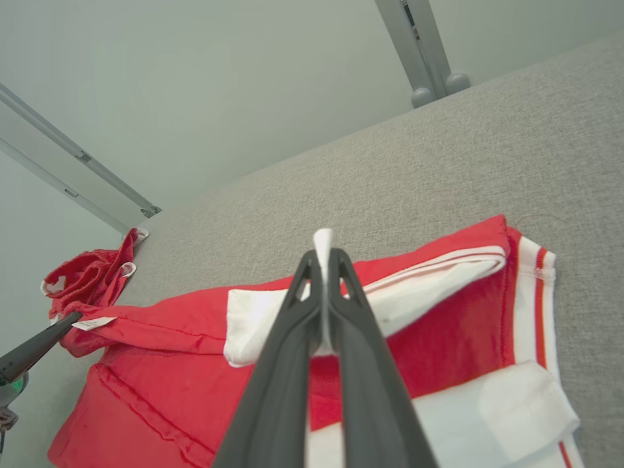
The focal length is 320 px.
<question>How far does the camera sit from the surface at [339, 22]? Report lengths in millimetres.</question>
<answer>537 millimetres.</answer>
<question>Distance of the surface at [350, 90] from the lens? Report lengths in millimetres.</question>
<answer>625 millimetres.</answer>
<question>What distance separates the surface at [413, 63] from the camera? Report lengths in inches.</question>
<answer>22.1 inches.</answer>
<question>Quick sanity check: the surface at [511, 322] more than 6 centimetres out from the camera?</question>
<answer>Yes.</answer>
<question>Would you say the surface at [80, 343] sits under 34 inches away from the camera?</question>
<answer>Yes.</answer>
